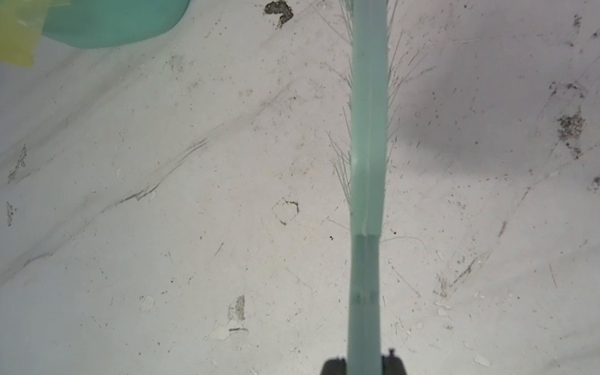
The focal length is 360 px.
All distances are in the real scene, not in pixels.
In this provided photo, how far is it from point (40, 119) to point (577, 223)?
22.04 inches

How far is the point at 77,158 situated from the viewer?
444 mm

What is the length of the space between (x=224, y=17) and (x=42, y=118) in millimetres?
269

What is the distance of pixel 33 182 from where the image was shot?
47.8cm

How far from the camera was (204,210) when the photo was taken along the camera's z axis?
349 mm

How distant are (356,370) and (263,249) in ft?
0.770

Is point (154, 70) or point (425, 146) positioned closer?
point (425, 146)

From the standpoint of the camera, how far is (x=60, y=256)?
17.30 inches

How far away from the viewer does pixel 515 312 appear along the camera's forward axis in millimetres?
217

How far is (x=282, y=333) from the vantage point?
0.977 ft

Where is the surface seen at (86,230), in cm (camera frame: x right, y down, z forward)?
(-21.5, 4.0, 42.3)

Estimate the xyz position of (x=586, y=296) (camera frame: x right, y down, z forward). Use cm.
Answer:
(17.5, 6.2, 19.8)

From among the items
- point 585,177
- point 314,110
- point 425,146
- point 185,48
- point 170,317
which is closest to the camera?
point 585,177

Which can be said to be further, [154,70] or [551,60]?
[154,70]

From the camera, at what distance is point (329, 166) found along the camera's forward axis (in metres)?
0.292

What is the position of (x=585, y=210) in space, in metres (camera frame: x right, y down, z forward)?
(0.178, 0.014, 0.202)

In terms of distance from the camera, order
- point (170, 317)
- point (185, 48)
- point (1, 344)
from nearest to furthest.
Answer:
point (170, 317), point (185, 48), point (1, 344)

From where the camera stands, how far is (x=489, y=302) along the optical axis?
8.85 inches

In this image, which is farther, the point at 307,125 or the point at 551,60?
the point at 307,125

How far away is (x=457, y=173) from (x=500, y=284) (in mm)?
74

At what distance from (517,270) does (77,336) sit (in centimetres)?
41.5

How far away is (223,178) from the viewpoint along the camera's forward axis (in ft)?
1.124

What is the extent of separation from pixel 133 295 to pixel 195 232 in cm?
9.0
